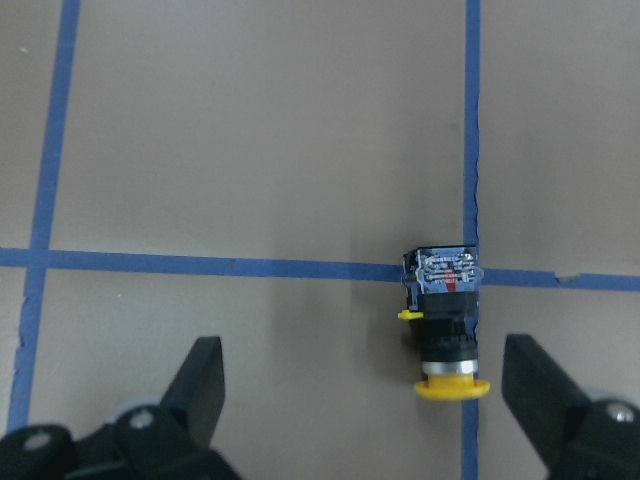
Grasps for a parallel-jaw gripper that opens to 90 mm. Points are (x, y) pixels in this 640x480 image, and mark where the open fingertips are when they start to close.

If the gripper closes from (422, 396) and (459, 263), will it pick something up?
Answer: No

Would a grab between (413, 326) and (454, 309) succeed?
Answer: No

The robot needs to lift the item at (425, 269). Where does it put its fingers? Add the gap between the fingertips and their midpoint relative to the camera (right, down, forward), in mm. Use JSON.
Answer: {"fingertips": [[376, 332], [489, 304]], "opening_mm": 68, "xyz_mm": [60, 45, 263]}

